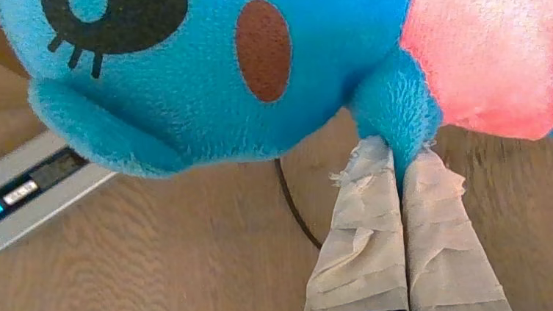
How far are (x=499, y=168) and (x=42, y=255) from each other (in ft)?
2.631

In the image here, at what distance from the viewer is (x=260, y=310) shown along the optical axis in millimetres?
803

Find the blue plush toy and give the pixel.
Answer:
(229,29)

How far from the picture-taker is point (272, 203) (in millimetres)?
820

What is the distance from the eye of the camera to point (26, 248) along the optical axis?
0.773m

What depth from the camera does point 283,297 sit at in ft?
2.654

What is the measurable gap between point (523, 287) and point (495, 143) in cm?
28.9

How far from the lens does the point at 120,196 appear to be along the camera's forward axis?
0.794 m

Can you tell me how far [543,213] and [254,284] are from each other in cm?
58.4

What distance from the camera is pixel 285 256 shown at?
2.673ft

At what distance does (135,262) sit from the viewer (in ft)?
2.584

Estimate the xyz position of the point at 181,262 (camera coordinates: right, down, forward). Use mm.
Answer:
(-151, 174, 795)

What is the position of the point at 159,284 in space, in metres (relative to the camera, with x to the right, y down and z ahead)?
(-0.183, 0.206, 0.790)

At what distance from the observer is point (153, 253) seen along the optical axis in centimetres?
79.2

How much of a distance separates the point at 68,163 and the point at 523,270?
0.819 metres
